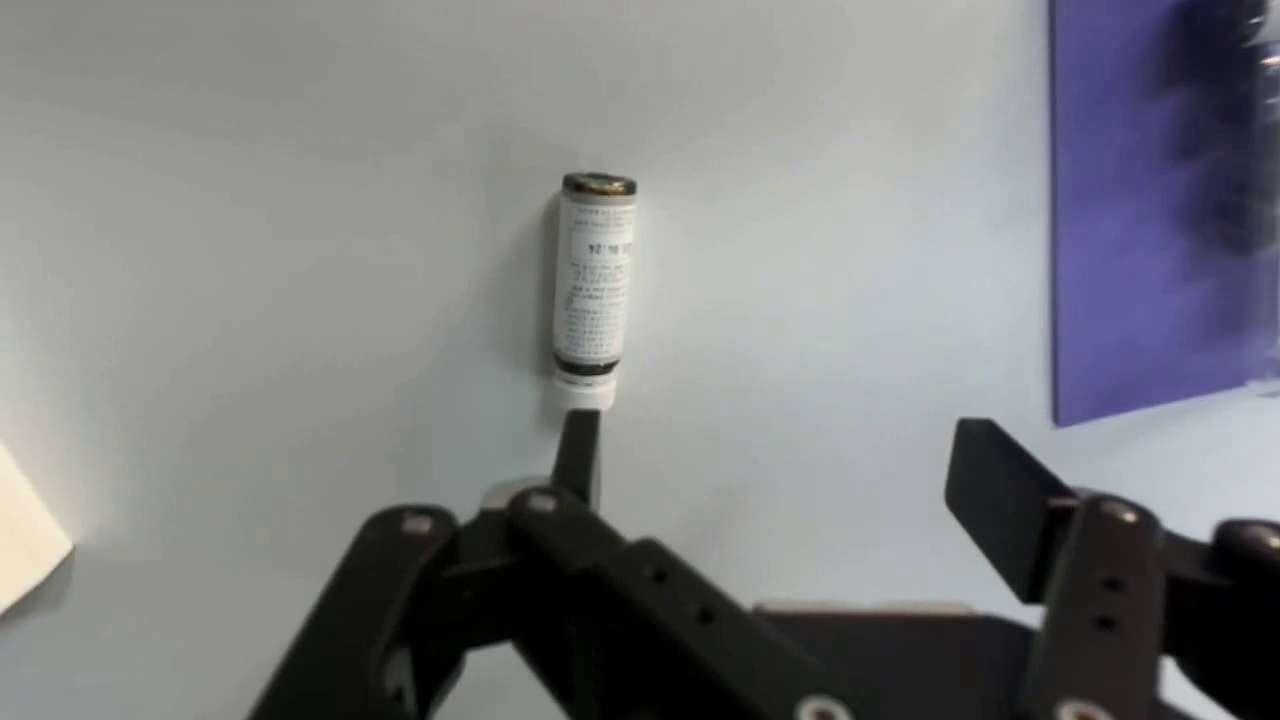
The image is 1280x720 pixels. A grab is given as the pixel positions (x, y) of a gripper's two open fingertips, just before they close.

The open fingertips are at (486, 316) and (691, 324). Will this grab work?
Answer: Yes

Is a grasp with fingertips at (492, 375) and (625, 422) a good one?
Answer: No

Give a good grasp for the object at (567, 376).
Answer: [[519, 268], [660, 316]]

